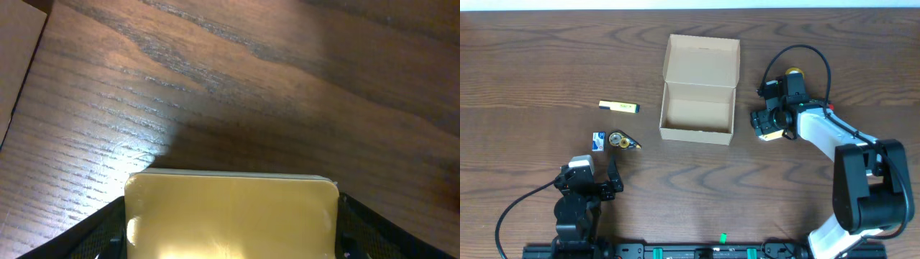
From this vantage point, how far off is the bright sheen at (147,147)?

9.8 cm.

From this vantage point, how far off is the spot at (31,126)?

9.8 cm.

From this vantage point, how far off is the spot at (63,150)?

9.9 cm.

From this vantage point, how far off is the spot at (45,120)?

9.8 cm.

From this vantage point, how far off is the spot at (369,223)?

7.1 cm.

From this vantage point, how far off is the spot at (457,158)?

9.5 cm.

